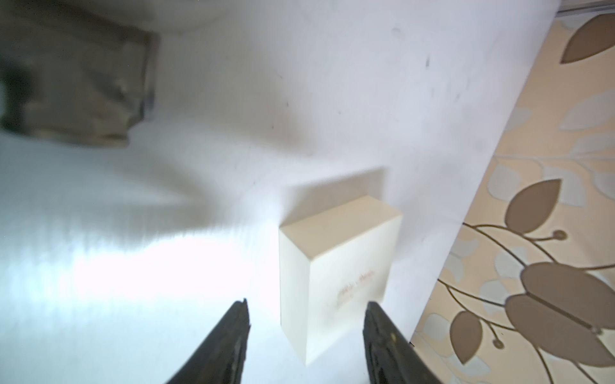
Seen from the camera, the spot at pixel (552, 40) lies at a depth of 0.389m.
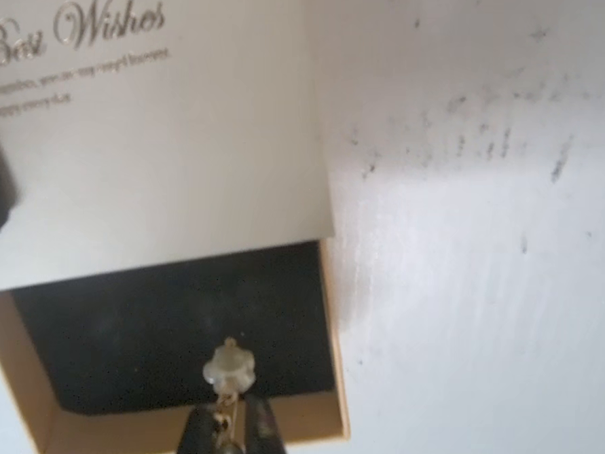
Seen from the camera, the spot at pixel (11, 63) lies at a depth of 0.076m.
